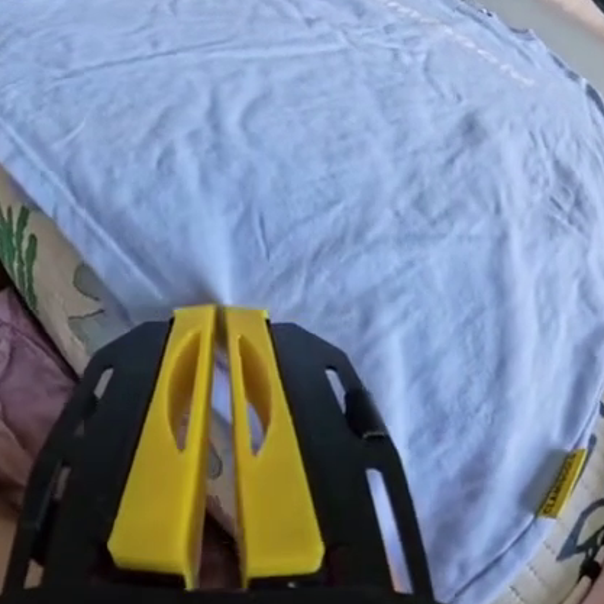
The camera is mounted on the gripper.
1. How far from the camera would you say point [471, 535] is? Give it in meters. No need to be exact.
0.17 meters
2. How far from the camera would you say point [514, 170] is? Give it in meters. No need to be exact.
0.31 meters
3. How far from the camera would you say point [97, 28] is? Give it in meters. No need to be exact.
0.29 meters
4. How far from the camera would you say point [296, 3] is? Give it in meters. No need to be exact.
0.40 meters
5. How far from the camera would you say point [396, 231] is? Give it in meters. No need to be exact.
0.24 meters
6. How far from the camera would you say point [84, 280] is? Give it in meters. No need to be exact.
0.25 meters
